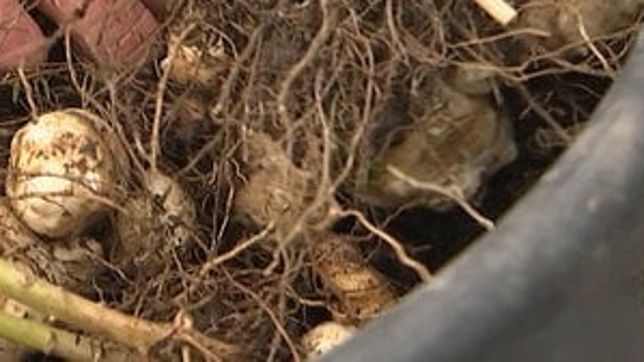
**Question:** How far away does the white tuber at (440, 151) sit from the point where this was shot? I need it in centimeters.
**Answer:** 67.0

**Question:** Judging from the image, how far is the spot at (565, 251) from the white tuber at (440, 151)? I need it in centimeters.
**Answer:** 14.2

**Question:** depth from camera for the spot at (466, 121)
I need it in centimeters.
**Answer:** 66.9

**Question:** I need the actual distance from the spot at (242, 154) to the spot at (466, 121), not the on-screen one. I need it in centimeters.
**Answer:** 6.7

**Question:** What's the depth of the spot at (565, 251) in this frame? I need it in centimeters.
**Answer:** 52.9

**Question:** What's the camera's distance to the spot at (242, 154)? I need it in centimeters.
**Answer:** 68.2

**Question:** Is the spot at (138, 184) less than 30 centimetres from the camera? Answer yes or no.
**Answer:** no

